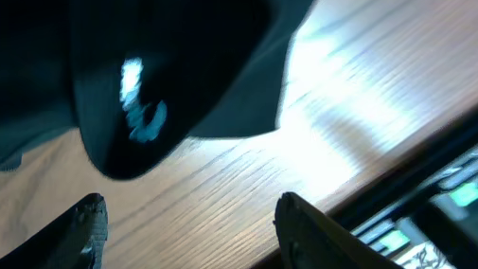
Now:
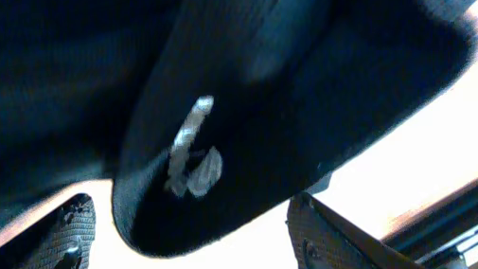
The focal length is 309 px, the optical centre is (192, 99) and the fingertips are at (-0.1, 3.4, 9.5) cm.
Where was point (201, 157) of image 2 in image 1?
[152, 109]
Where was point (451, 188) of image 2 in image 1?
[426, 130]
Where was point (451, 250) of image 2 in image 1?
[431, 189]
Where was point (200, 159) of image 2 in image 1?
[152, 111]
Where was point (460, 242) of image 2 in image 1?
[443, 179]
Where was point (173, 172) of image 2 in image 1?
[132, 124]
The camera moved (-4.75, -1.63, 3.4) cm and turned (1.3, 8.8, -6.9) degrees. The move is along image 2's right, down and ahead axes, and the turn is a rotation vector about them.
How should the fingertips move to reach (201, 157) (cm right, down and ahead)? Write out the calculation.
Same point in image 1: (152, 109)
Lens distortion: small
Without the rotation = (152, 109) rotated by (-1.3, -8.8, 6.9) degrees = (101, 108)
Shift in x = 101 - 201 = -100 px
Pixels from centre = 101 - 192 = -91 px
Depth = (focal length * move right - pixels from centre * move ahead) / shift = (309 * (-4.75) - (-91) * 3.4) / (-100) = (-1467.75 - (-309.4)) / (-100) = -1158.35 / (-100) = 11.6 cm
Right of the camera = (x - centre x) * depth / focal length = (201 - 192) * 11.6 / 309 = 0.3 cm
Down from the camera = (y - centre y) * depth / focal length = (157 - 99) * 11.6 / 309 = 2.2 cm
Offset = (right, down, depth) - fingertips = (0.3, 2.2, 11.6) - (-0.1, 3.4, 9.5) = (0.4, -1.2, 2.1) cm
Between the fingers? no
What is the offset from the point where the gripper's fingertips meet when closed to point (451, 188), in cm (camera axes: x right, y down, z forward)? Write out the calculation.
Same point in image 1: (426, 130)
Lens distortion: small
Without the rotation = (426, 130) rotated by (-1.3, -8.8, 6.9) degrees = (354, 157)
Shift in x = 354 - 451 = -97 px
Pixels from centre = 354 - 192 = 162 px
Depth = (focal length * move right - pixels from centre * move ahead) / shift = (309 * (-4.75) - 162 * 3.4) / (-97) = (-1467.75 - 550.8) / (-97) = -2018.55 / (-97) = 20.8 cm
Right of the camera ≈ 17.7 cm
Down from the camera ≈ 6.0 cm
Offset = (right, down, depth) - fingertips = (17.7, 6.0, 20.8) - (-0.1, 3.4, 9.5) = (17.8, 2.6, 11.3) cm
Between the fingers? no
